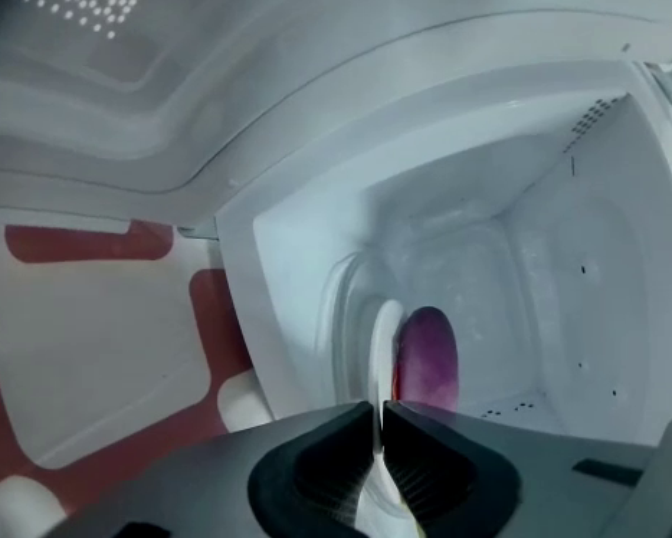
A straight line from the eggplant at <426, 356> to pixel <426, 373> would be 0.012 m long.
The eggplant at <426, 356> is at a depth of 0.127 m.
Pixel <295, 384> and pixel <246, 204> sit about 0.090 m from each other.
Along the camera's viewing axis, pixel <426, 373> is 0.123 m out.
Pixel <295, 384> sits 0.095 m from the camera.
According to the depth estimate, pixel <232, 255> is 0.110 m from the camera.
